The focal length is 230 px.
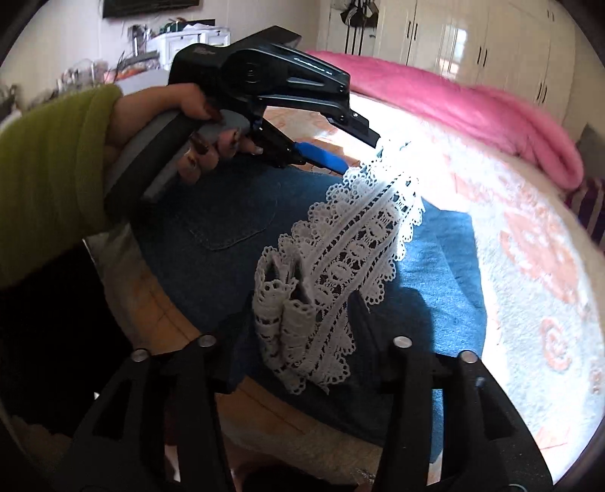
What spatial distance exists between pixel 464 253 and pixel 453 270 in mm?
31

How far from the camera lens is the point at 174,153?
4.84 inches

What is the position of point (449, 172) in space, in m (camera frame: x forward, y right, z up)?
(0.322, 0.247, 0.114)

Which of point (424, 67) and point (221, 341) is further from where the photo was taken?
point (424, 67)

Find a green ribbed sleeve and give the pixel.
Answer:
(57, 170)

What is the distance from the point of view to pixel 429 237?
187 mm

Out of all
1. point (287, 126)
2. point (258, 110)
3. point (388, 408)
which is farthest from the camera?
point (287, 126)

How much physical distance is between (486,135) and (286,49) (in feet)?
2.944

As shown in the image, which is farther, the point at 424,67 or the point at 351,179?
the point at 424,67

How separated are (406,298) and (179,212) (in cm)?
19.2

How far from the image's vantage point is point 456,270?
0.164m

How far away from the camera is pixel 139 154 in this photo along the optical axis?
4.20 inches

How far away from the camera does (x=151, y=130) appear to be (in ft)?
0.367

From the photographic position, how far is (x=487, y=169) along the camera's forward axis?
0.385 metres

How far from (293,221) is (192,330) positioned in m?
0.114

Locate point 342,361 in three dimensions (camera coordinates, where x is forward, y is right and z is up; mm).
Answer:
(107, 21, -62)

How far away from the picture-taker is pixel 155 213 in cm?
17.8

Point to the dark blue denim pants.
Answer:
(227, 212)

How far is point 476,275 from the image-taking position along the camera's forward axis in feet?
0.527
